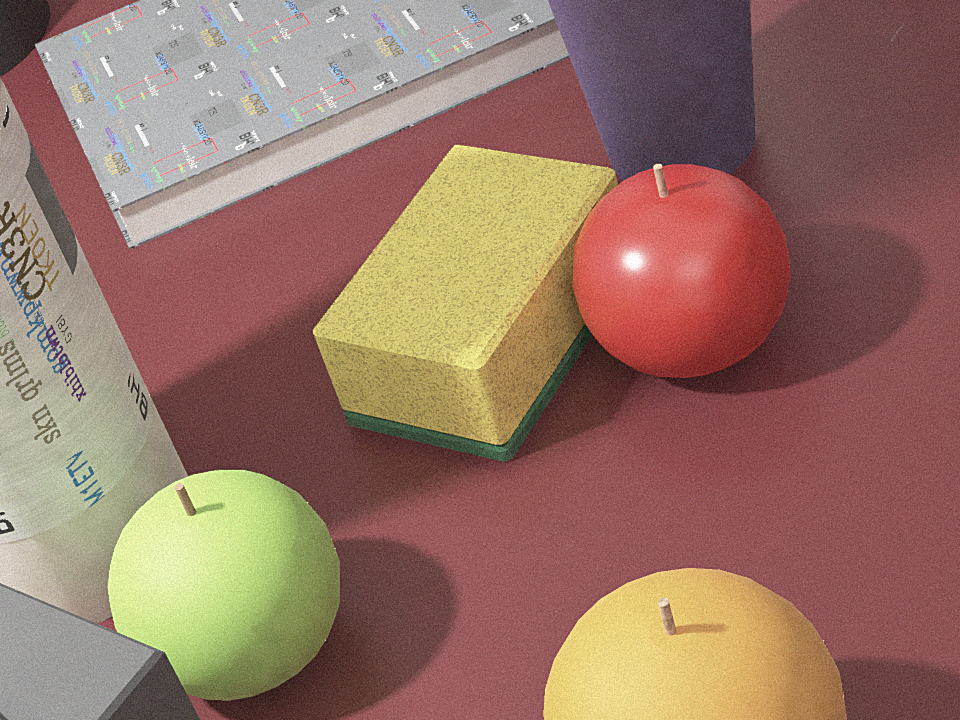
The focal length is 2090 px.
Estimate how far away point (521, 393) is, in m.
0.603
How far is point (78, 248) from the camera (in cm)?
56.0
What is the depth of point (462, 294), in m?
0.602
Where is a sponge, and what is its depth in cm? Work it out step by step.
Position in the image: (467, 304)
Edge pixels: (360, 268), (583, 321)
Apparent size = sqrt((583 - 360)^2 + (321 - 268)^2) = 229 px
Real size: about 6.8 cm
Distance = focal length * real size / apparent size = 2090 * 6.8 / 229 = 62.1 cm
